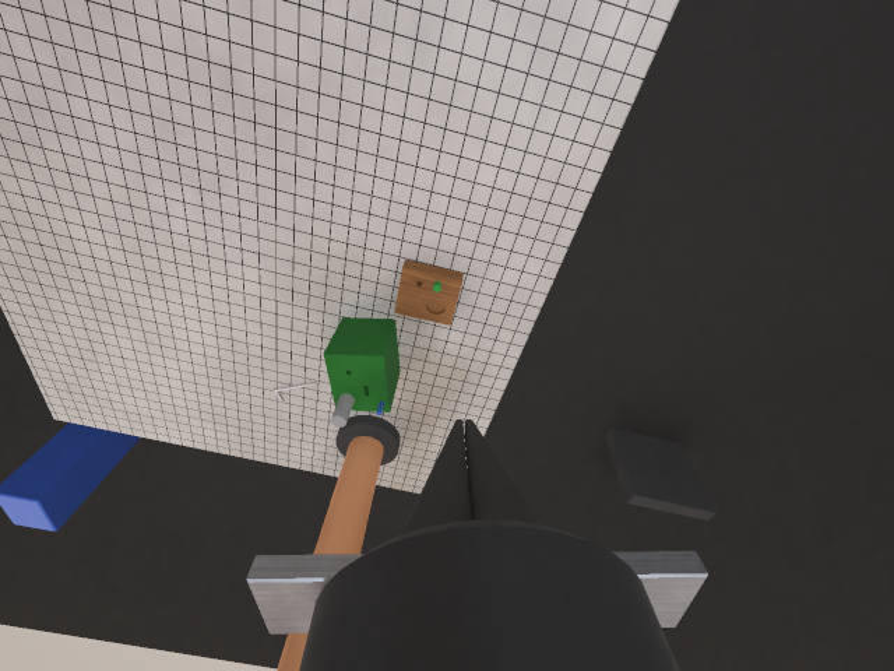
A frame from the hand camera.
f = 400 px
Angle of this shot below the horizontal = 55 deg
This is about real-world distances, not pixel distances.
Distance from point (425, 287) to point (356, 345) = 0.094 m
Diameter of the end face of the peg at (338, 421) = 0.017 m
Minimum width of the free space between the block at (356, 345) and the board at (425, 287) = 0.020 m
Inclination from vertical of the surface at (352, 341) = 0 deg
